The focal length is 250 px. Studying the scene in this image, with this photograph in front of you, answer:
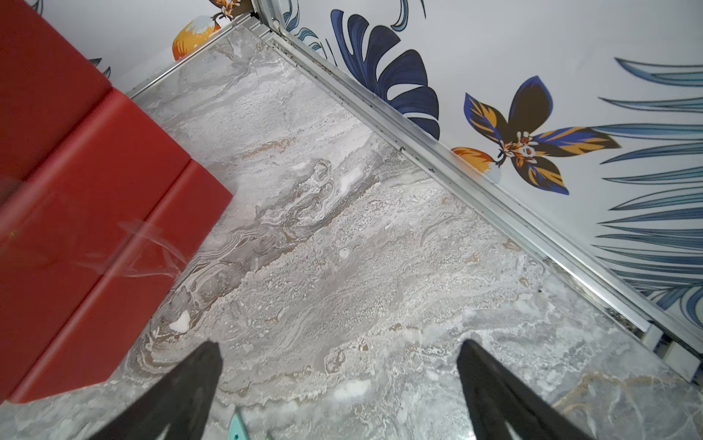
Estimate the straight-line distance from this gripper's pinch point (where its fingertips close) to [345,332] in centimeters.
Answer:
15.0

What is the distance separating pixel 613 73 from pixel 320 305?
275mm

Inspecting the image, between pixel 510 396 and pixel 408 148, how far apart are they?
0.872 ft

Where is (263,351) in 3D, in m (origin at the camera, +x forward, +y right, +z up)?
(0.236, -0.074, -0.122)

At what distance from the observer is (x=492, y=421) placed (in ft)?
0.270

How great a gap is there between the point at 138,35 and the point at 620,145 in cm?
58.9

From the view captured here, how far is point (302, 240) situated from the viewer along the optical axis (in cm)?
27.2

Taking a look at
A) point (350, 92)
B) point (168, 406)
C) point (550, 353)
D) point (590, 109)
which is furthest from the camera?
point (350, 92)

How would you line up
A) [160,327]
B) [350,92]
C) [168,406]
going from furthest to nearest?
[350,92], [160,327], [168,406]

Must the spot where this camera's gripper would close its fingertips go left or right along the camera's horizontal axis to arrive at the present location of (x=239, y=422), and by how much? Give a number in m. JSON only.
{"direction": "left", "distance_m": 0.088}

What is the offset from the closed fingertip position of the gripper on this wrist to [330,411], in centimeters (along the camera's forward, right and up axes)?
(11.9, -1.0, -10.8)

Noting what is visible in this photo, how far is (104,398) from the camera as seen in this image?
235 millimetres

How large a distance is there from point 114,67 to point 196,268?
0.343 meters

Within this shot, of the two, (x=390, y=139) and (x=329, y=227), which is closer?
(x=329, y=227)

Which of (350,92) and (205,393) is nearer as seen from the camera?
(205,393)

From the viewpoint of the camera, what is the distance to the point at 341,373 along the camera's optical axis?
0.224 m

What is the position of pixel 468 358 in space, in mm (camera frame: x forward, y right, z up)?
(95, 50, -52)

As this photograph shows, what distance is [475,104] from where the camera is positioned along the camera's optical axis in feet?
0.860

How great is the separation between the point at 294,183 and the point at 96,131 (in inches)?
6.89

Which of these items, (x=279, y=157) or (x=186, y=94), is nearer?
(x=279, y=157)

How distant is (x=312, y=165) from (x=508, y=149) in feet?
0.723

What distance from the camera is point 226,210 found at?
11.63 inches

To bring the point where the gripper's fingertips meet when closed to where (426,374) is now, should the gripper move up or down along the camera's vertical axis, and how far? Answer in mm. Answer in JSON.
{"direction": "down", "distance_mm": 81}

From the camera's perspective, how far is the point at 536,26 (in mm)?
175

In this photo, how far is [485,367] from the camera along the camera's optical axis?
0.276 ft

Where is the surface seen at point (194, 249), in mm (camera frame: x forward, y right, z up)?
(276, -164, -35)

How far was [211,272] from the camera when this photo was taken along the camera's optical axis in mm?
270
